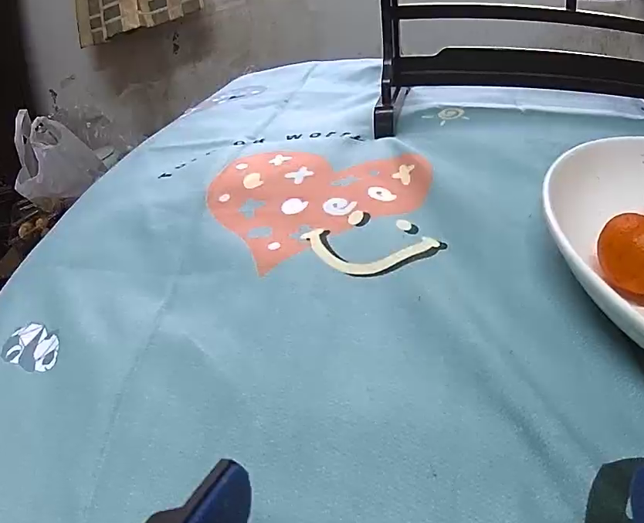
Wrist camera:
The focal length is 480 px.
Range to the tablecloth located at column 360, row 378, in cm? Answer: About 19 cm
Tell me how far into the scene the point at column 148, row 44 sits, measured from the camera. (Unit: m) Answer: About 1.12 m
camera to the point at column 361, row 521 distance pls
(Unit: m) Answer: About 0.14 m
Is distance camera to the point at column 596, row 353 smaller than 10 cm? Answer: No
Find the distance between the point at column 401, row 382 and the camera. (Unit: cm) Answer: About 19 cm
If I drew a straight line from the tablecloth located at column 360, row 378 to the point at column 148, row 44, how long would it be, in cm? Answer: About 122 cm
